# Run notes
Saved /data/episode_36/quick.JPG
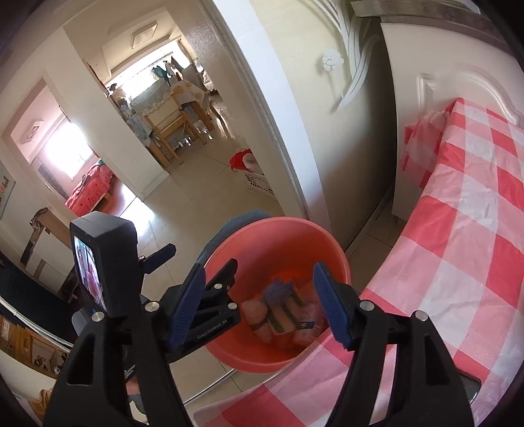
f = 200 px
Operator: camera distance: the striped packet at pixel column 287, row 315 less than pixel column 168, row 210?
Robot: yes
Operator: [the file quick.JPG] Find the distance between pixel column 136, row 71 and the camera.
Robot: 3223 mm
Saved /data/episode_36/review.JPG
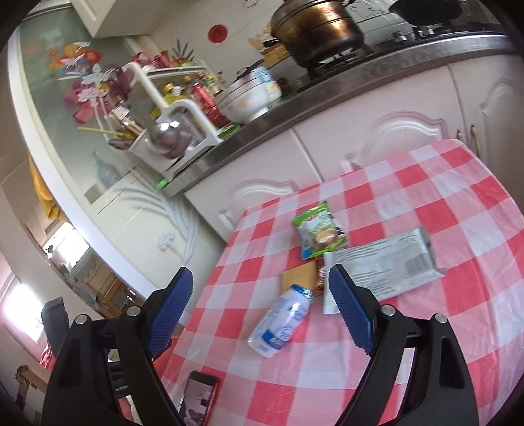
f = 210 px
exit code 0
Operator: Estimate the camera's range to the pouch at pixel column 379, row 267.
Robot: 198 mm
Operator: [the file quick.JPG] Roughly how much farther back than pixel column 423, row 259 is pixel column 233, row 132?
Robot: 1846 mm
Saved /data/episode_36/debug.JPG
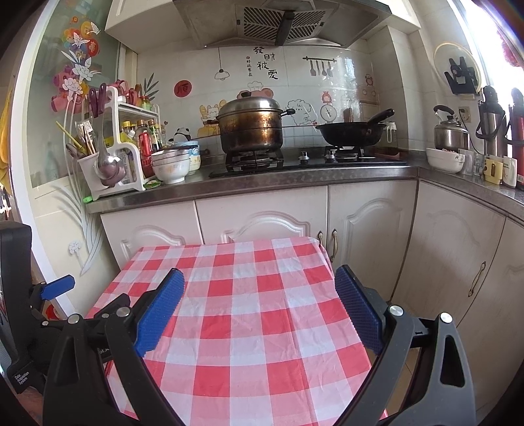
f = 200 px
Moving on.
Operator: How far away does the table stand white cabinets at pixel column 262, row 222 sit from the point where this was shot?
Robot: 623 mm
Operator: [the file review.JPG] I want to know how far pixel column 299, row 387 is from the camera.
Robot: 159 mm
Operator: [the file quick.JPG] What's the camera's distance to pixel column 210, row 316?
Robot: 143 mm
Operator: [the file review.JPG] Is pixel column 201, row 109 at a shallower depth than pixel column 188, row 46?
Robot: yes
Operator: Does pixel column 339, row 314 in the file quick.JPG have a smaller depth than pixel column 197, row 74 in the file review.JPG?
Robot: yes
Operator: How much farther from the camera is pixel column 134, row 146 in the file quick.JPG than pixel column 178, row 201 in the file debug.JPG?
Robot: 1099 mm
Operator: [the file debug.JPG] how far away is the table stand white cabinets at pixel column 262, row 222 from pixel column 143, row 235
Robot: 416 mm
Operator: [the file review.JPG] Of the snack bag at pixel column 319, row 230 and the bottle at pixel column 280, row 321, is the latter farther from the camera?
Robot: no
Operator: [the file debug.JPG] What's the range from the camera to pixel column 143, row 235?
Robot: 615 mm
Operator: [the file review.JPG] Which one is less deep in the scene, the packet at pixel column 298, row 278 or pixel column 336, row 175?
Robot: the packet at pixel column 298, row 278
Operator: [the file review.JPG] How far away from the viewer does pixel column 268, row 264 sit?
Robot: 359 mm
